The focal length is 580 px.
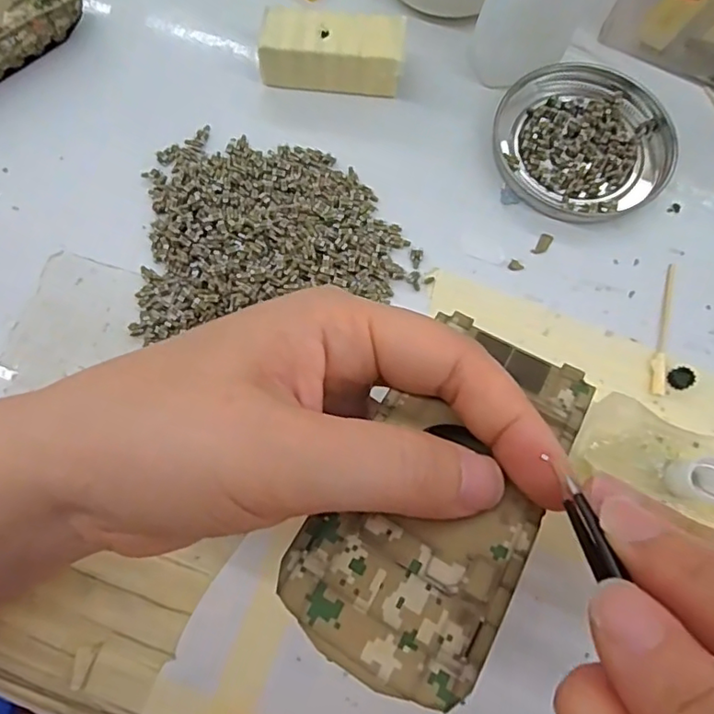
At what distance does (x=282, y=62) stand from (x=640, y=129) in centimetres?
16.9

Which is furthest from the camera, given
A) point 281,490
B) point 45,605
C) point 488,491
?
point 45,605

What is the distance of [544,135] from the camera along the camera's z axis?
0.26 meters

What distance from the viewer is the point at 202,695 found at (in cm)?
20.6

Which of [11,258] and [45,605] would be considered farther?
[11,258]

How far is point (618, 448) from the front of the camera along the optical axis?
20.1 cm

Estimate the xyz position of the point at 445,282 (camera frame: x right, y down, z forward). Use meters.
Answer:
(0.038, -0.032, 0.249)

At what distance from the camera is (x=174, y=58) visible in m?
0.27

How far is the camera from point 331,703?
0.21 m

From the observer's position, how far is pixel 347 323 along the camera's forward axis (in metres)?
0.15

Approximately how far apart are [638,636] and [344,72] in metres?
0.24

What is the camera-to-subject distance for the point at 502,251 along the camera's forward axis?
0.25 meters

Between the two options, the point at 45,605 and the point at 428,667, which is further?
the point at 45,605

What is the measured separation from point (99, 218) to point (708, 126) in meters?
0.28

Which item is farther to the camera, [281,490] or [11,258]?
[11,258]

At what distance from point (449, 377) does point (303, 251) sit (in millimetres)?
112

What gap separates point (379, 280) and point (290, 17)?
5.02 inches

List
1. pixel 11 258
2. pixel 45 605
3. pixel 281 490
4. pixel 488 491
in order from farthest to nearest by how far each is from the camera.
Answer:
pixel 11 258, pixel 45 605, pixel 488 491, pixel 281 490

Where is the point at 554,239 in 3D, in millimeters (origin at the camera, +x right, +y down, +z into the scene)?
(87, -52, 256)

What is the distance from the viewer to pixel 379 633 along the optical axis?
0.442ft

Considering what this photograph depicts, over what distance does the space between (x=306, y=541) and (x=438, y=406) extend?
51 mm

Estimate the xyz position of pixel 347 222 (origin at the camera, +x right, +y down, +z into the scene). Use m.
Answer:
(-0.004, -0.059, 0.248)

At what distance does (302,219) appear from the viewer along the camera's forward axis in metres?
0.25
